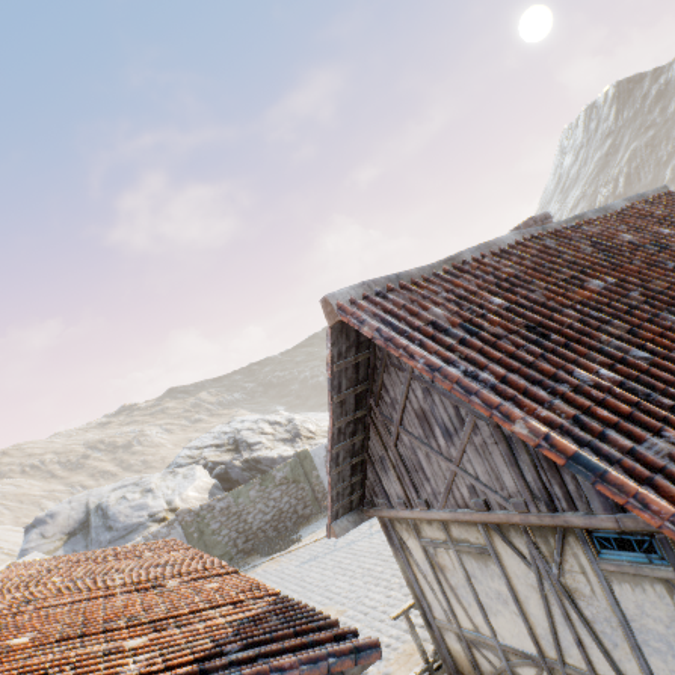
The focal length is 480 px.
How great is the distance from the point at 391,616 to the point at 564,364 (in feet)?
19.2

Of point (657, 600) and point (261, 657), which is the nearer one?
point (261, 657)

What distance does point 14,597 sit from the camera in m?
7.25

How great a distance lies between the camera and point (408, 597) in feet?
36.4

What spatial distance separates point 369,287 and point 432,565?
4394 millimetres

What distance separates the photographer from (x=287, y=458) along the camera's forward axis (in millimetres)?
26184

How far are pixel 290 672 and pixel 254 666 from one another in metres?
0.31

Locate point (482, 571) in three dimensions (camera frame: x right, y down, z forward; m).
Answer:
(1.89, 3.08, 6.21)

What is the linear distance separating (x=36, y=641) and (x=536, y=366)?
5.68 m

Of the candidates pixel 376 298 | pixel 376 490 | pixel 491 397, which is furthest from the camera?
pixel 376 490

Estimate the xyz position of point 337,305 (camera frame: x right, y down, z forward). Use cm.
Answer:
(0, -33, 541)

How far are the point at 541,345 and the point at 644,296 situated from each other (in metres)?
1.86

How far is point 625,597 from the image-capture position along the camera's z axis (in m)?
4.54

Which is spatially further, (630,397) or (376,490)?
(376,490)

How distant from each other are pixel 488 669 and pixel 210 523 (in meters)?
17.1

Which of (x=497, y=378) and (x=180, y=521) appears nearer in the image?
(x=497, y=378)

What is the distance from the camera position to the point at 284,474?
23.6 meters

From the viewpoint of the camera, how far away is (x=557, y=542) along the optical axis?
4.98m

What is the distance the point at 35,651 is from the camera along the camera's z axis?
4.45m

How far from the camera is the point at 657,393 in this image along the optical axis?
416 cm

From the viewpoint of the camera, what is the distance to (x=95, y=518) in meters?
22.9

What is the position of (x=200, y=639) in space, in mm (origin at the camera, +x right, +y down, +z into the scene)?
(-1256, 2771, 4240)

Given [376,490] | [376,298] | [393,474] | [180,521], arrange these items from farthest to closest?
[180,521] > [376,490] > [393,474] > [376,298]
